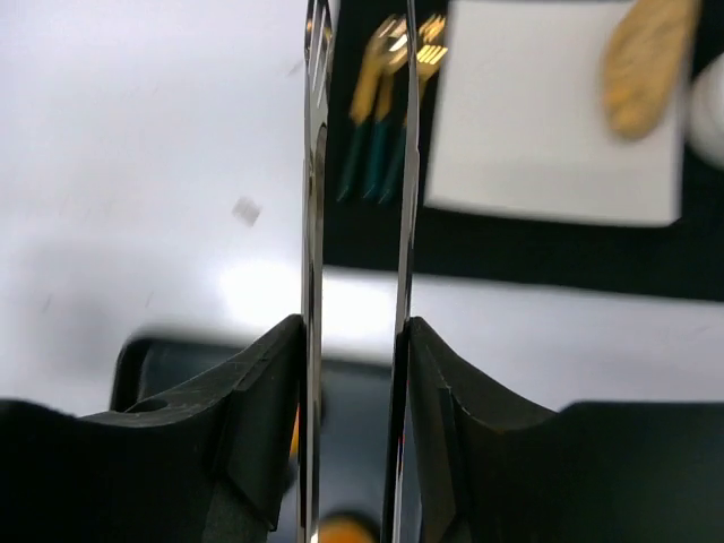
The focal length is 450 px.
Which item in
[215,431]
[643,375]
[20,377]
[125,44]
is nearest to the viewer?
[215,431]

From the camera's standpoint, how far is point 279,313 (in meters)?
0.451

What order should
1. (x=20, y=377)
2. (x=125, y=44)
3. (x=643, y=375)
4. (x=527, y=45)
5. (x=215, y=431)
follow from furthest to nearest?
(x=125, y=44) → (x=20, y=377) → (x=527, y=45) → (x=643, y=375) → (x=215, y=431)

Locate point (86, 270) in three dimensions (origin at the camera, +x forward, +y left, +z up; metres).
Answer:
(0.502, 0.326, -0.003)

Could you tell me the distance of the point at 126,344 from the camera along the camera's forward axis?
18.88 inches

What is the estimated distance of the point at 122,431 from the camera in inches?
1.69

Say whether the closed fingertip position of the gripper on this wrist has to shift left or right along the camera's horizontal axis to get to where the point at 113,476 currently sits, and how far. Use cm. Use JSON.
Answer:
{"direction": "left", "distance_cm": 2.2}

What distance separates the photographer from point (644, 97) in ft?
1.200

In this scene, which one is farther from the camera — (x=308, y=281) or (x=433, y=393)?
(x=308, y=281)

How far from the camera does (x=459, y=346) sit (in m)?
0.412

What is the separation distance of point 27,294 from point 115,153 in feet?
0.640

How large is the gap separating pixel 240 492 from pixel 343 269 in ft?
1.182

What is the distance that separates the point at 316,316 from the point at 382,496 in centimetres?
17.9

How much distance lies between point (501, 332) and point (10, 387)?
54.6 centimetres

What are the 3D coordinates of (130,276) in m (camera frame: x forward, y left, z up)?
(0.491, 0.269, -0.009)

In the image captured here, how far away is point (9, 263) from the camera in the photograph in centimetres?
52.5

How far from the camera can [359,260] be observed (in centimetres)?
43.1

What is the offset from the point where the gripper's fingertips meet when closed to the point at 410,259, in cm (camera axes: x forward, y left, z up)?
(27.1, -4.2, 2.7)

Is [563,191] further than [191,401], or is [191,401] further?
[563,191]

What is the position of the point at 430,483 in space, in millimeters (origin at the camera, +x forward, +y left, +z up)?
(90, -12, -44)

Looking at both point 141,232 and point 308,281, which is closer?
point 308,281

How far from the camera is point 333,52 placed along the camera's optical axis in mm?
473

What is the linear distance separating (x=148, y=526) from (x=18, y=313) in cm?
59.9

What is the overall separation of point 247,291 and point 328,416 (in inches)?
5.98

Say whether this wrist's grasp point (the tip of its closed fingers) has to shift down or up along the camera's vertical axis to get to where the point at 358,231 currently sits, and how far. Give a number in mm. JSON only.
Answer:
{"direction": "up", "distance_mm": 55}

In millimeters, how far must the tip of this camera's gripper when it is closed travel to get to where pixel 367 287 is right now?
285

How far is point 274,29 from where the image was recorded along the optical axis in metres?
0.497
